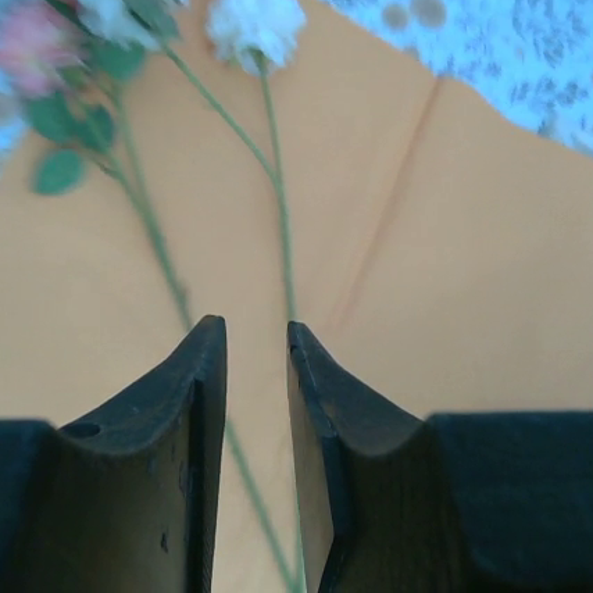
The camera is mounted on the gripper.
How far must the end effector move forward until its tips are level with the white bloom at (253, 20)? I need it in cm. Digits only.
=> 32.4
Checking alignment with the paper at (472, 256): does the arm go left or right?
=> right
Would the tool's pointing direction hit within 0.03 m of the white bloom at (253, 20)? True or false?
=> false
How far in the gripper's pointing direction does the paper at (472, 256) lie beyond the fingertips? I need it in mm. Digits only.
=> 242
